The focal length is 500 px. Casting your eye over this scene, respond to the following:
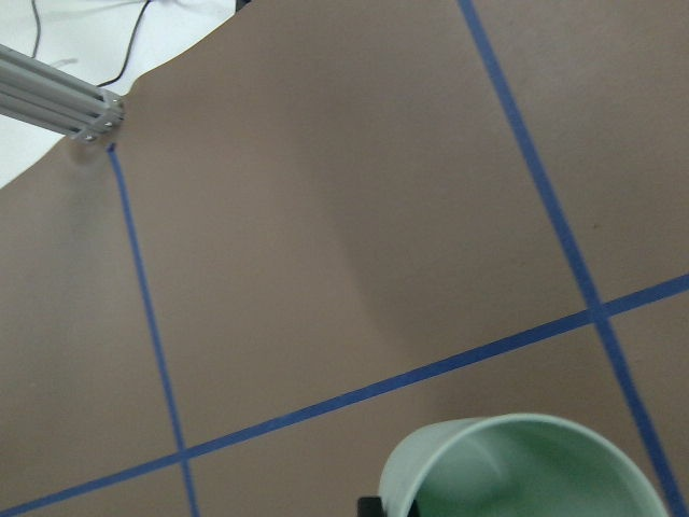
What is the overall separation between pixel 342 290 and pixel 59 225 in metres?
0.400

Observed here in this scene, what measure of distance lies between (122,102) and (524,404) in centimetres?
52.6

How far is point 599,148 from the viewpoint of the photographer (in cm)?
35.8

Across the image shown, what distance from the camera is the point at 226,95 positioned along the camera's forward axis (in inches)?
20.22

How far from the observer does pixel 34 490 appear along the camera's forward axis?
1.954 feet

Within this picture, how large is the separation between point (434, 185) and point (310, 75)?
0.166m

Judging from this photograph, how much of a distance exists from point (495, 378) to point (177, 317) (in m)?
0.325

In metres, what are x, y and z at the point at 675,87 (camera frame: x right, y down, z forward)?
(0.227, -0.116, 0.339)

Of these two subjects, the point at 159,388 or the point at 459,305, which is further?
the point at 159,388

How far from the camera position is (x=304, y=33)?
0.477 m

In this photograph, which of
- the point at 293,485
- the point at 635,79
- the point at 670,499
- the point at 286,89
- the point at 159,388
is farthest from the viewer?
the point at 159,388

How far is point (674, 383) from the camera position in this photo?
0.328 m

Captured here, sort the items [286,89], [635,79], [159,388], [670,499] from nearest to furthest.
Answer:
[670,499] < [635,79] < [286,89] < [159,388]

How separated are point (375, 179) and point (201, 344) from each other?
0.242 m

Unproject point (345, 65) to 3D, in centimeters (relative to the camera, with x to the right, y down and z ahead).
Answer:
(0.0, -17.5, 45.5)

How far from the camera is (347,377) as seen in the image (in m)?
0.431

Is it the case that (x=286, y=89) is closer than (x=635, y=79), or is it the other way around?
(x=635, y=79)

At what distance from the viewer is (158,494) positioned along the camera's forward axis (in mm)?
512

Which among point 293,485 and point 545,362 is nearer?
point 545,362

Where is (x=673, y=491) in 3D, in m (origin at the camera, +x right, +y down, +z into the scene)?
(0.215, 0.154, 0.323)

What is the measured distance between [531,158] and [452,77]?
0.096 meters

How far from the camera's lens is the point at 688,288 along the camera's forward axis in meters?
0.328

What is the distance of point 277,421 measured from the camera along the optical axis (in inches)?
18.02
